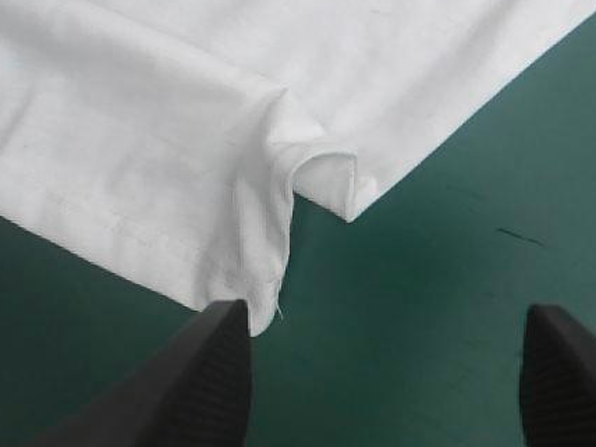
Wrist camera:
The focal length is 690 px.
Laterally, the T-shirt near <213, 9> lies away from the gripper tips by 0.066 metres left.
Counting only the direction the gripper points, the T-shirt near <213, 9> is ahead of the jaw tips by 0.171 metres.
On the wrist cam picture, the T-shirt near <213, 9> is away from where the fingers aim, vertically, by 0.037 metres up.
